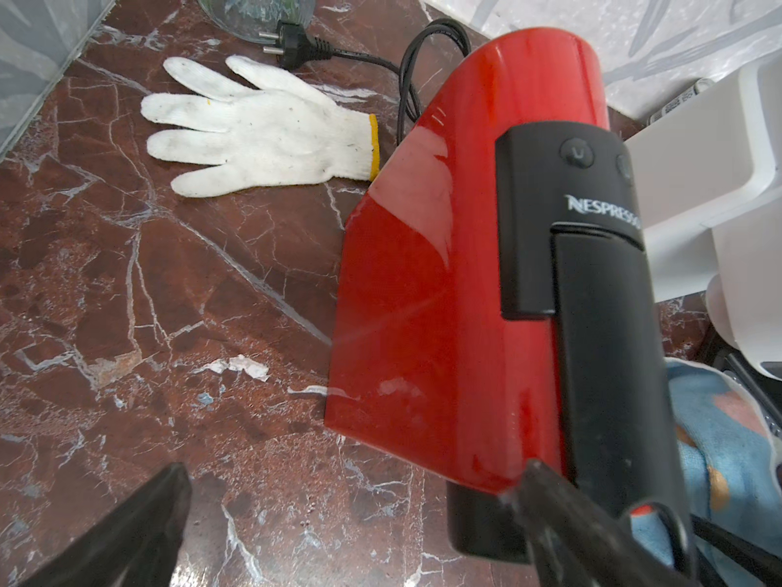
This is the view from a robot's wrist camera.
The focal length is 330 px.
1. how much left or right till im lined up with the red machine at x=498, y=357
right: 49 millimetres
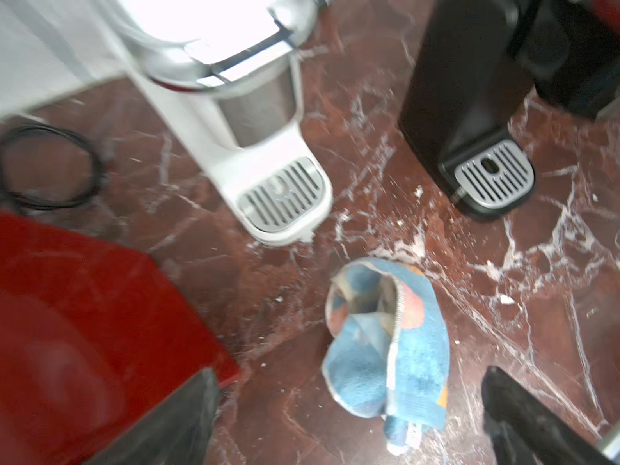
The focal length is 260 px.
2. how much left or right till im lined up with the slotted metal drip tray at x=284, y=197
left: 77 millimetres
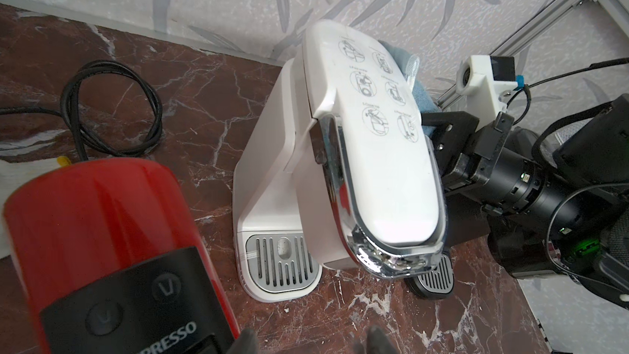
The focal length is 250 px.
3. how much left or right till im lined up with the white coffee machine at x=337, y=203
right: 16 millimetres
